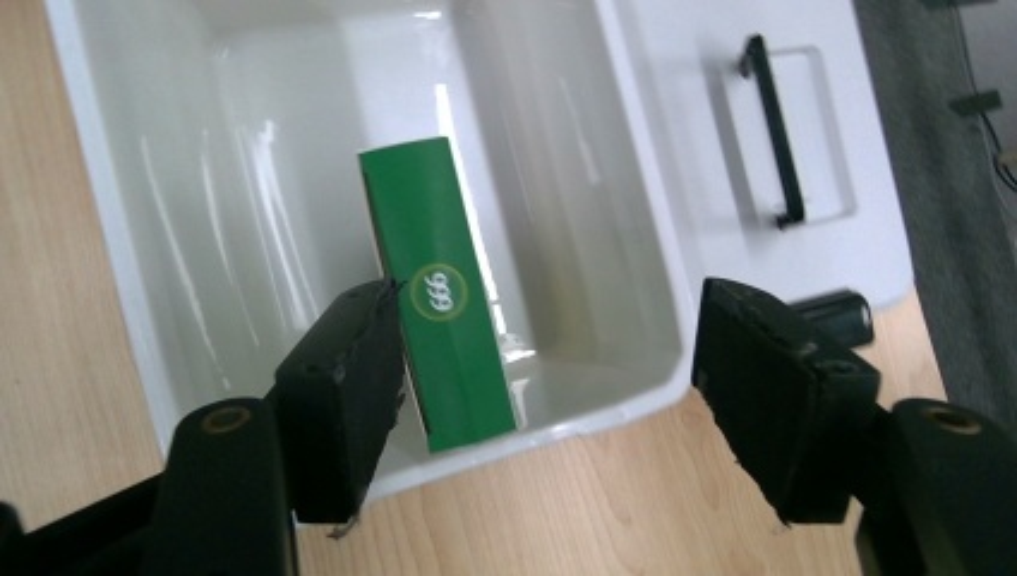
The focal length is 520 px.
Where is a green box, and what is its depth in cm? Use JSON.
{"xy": [437, 344], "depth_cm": 15.2}
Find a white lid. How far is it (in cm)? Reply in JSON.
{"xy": [828, 145], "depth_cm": 32.0}
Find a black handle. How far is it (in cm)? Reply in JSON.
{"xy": [771, 130], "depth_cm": 27.5}
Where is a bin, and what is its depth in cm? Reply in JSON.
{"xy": [109, 226], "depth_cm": 15.5}
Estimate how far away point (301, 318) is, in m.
0.282
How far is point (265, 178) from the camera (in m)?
0.282
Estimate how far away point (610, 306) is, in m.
0.244
